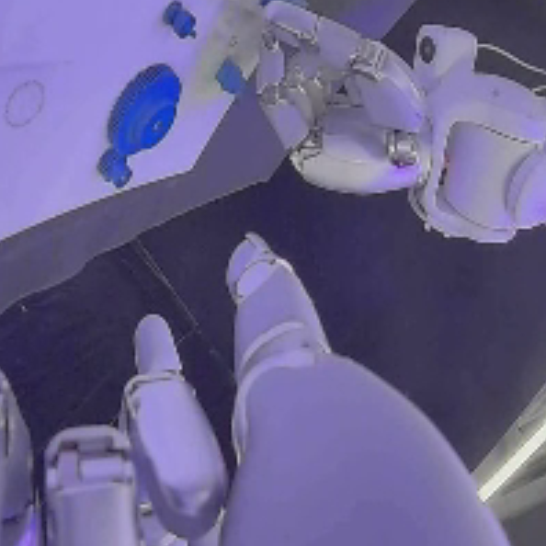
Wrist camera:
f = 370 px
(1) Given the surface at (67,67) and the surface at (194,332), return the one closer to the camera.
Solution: The surface at (67,67).
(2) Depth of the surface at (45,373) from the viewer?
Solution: 65 centimeters.
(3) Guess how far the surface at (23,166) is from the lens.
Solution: 20 centimeters.
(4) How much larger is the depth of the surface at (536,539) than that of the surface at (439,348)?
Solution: 76 centimeters.
